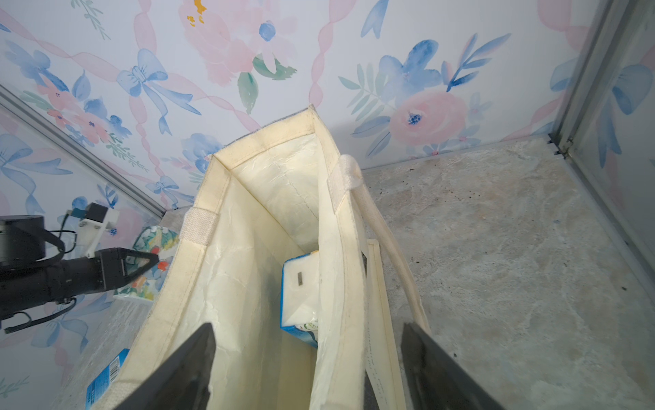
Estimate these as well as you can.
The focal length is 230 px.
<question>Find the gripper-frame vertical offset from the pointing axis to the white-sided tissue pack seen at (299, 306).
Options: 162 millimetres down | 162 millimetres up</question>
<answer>162 millimetres down</answer>
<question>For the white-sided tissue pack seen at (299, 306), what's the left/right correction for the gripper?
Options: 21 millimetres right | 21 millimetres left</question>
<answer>21 millimetres left</answer>
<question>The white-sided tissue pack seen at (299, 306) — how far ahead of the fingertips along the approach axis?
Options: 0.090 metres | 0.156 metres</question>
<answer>0.156 metres</answer>
